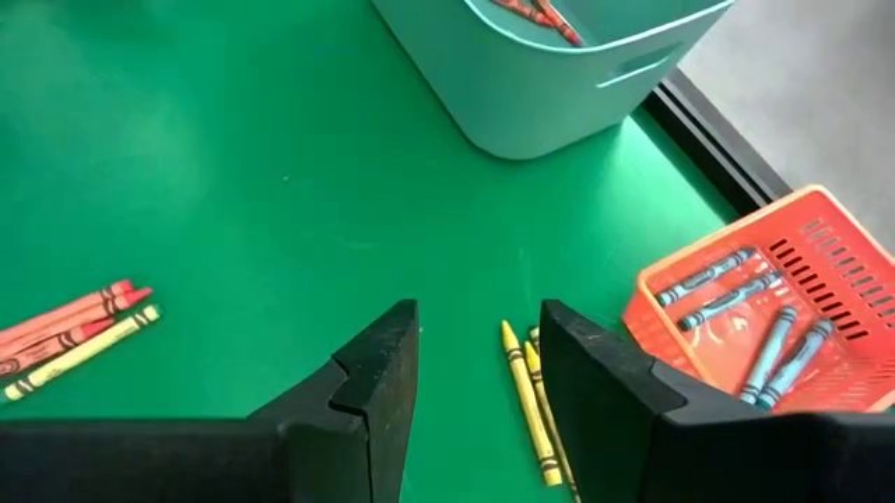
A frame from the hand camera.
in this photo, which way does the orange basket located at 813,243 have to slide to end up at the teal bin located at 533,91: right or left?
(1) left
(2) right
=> 1
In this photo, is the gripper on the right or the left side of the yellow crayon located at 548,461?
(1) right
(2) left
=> 2
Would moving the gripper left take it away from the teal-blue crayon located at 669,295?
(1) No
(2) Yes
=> 2
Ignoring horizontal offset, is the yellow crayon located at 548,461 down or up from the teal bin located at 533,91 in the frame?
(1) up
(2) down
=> 2
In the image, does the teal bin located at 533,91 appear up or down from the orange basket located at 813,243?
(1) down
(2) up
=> 2
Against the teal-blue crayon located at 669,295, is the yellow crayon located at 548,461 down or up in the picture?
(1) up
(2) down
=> 2
